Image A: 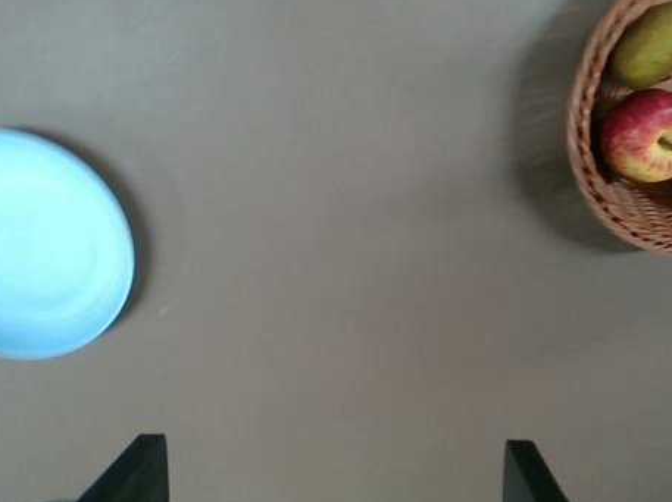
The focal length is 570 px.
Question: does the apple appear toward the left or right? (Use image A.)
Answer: Right

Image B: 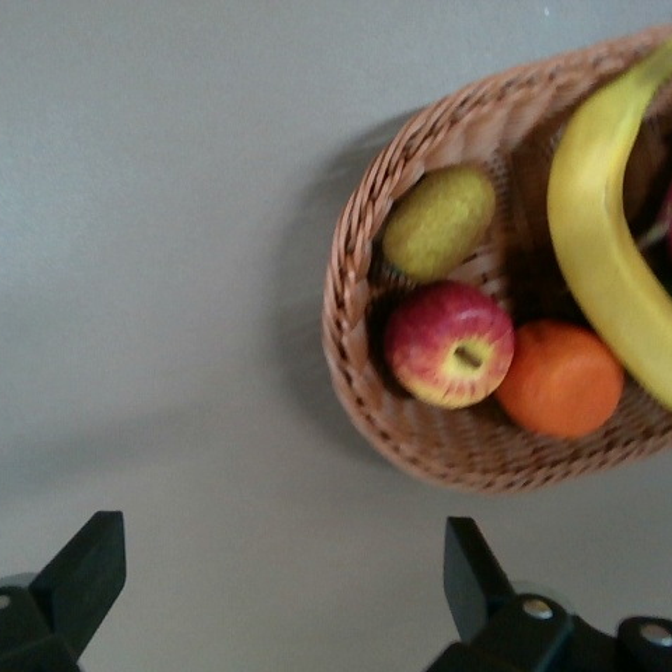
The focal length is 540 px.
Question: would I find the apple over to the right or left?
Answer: Right

